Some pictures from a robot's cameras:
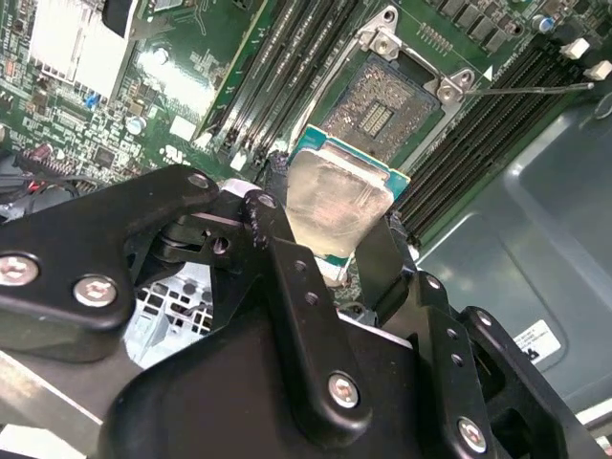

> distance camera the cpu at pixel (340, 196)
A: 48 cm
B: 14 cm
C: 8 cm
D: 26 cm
B
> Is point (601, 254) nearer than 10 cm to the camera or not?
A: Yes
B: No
B
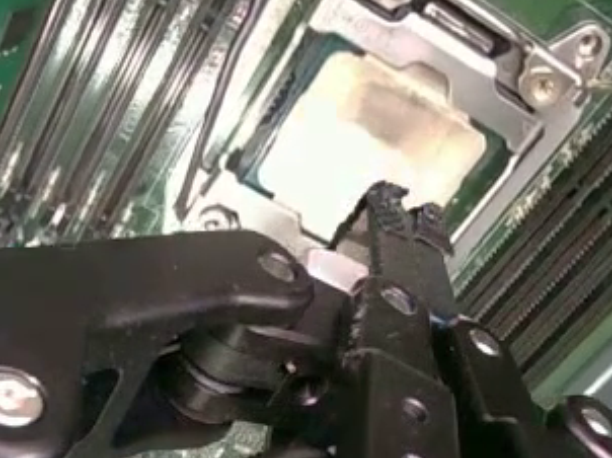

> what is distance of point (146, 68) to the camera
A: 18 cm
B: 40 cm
A
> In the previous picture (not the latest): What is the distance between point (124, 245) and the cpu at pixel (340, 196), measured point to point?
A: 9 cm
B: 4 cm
A
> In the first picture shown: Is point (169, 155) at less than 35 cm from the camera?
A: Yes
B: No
A
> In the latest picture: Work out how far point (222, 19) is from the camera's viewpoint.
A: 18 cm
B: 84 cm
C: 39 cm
A
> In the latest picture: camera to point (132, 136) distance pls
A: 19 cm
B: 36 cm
A
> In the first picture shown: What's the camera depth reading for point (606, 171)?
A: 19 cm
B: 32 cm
A
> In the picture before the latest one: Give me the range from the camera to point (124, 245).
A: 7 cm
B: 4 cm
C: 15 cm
A
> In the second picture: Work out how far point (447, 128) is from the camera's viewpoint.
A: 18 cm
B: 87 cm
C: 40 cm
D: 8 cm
A
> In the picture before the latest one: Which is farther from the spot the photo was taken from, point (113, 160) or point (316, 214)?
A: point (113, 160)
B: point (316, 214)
A
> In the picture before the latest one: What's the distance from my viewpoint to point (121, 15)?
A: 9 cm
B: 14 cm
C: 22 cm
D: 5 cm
B
